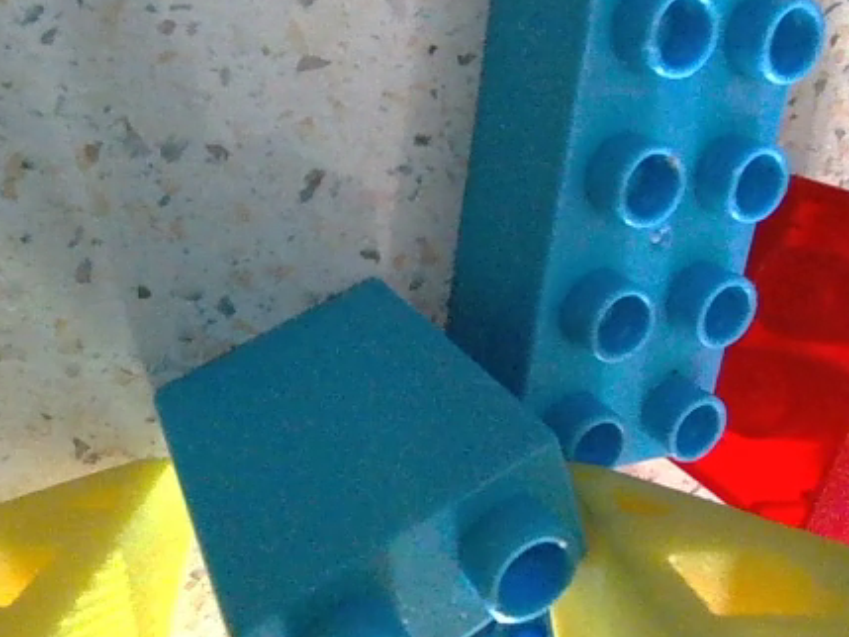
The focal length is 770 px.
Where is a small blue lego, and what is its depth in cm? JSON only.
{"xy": [363, 479], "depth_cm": 7.2}
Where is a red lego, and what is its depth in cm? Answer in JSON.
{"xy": [828, 400], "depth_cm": 10.0}
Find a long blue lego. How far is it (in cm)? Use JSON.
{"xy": [640, 200], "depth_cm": 8.4}
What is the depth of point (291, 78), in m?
0.087
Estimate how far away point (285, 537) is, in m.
0.069
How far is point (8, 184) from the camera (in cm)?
7.9
